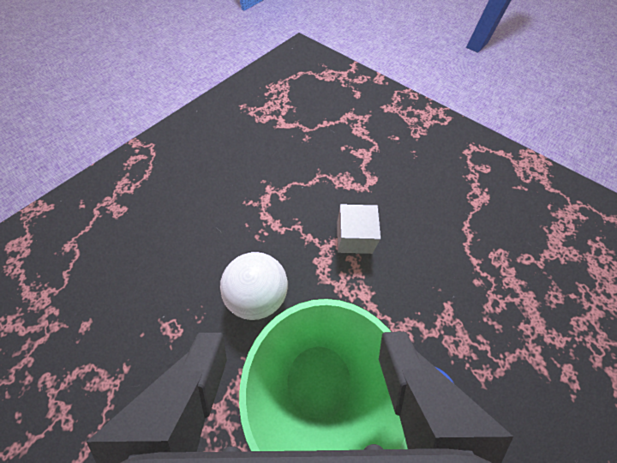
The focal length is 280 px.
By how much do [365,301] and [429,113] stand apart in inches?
10.93

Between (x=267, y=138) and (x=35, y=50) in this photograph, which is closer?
(x=267, y=138)

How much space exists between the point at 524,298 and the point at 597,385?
8.1 cm

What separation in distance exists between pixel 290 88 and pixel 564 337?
1.386 ft

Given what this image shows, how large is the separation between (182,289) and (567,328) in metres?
0.36

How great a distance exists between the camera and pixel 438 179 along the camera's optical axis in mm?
328

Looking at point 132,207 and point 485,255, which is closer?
point 485,255

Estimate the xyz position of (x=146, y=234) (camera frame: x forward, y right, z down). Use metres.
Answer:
(0.294, -0.171, 0.003)

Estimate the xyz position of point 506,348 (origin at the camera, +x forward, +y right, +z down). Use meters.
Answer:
(0.244, 0.174, 0.103)

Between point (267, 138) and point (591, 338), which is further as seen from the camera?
point (267, 138)

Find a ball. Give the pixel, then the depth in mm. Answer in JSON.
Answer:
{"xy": [254, 285], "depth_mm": 213}

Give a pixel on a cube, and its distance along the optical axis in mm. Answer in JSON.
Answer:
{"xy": [358, 229], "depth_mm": 257}

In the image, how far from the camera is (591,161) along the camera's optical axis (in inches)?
57.80

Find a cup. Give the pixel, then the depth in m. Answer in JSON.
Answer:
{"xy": [318, 382], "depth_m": 0.228}

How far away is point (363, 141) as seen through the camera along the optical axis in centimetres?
35.5

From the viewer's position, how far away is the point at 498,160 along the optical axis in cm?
34.1

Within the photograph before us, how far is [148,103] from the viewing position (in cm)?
166.2

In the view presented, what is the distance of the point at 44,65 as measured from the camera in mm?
1823

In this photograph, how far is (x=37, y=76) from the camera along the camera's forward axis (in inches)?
69.72

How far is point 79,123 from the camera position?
1583 millimetres
